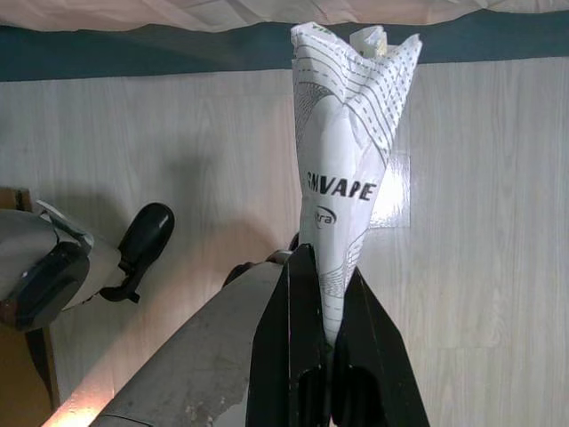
### At what distance from the camera does the crumpled white printed paper wrapper at (351,142) appear?
approximately 6.6 cm

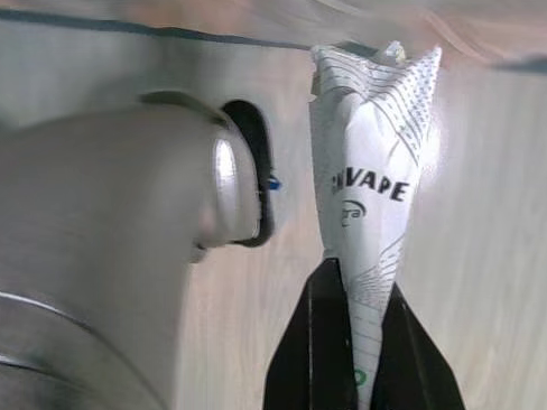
### At what distance from the camera does pixel (278,199) appear?
approximately 60.7 cm

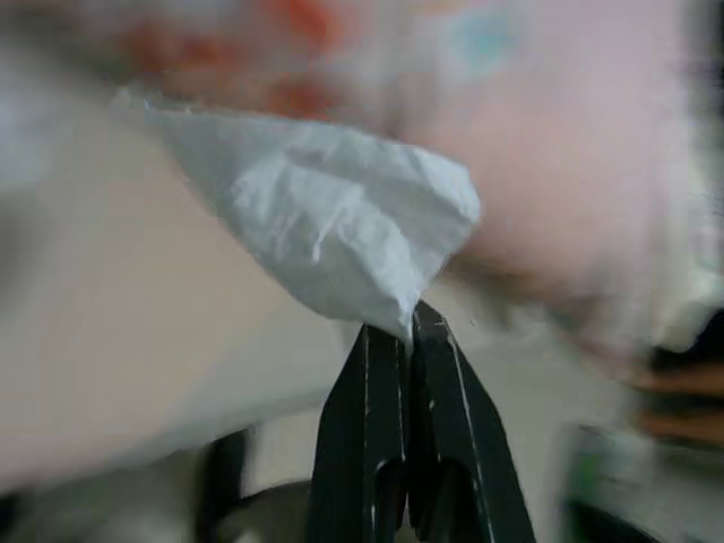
### At what distance from the camera does the crumpled white tissue at (329,215) appear?
approximately 8.9 cm

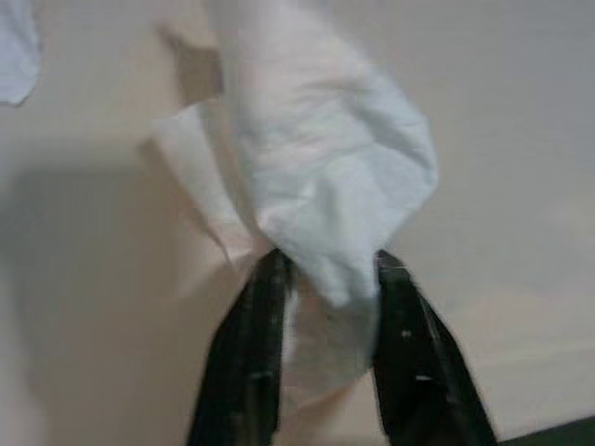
### At what distance from the camera does pixel (228,215) appear?
approximately 10.1 cm

